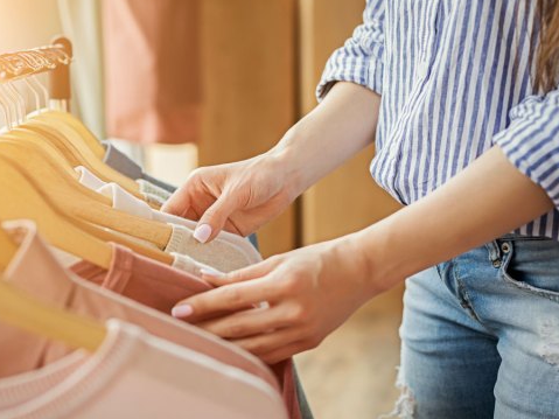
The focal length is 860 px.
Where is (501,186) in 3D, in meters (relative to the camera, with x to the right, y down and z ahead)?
(0.22, -0.02, 0.85)

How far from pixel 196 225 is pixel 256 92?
2.51 m

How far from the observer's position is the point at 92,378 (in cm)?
59

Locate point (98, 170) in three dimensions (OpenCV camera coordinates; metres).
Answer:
(-0.23, -0.05, 1.10)

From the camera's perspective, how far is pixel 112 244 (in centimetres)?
77

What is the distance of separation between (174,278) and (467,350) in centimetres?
51

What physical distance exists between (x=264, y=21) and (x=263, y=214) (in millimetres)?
2396

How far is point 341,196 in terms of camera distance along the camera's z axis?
11.0 ft

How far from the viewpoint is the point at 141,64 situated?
247 cm

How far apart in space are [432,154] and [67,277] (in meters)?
0.50

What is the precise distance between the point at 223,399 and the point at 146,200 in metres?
0.53

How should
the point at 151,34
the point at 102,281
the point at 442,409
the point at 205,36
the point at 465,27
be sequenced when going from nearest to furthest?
the point at 102,281
the point at 465,27
the point at 442,409
the point at 151,34
the point at 205,36

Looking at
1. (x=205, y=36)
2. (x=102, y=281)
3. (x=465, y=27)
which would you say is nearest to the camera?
(x=102, y=281)

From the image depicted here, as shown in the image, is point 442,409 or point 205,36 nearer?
point 442,409

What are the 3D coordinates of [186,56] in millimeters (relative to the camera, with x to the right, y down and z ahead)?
(-282, -461, 2596)

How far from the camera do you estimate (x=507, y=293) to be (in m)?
1.01

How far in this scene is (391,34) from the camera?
1.15 m

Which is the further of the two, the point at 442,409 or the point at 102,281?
the point at 442,409

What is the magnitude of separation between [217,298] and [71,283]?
0.46ft

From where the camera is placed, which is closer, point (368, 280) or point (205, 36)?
point (368, 280)

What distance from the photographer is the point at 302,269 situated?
2.57 feet

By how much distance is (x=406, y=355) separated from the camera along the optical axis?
4.03ft

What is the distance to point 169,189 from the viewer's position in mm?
1275
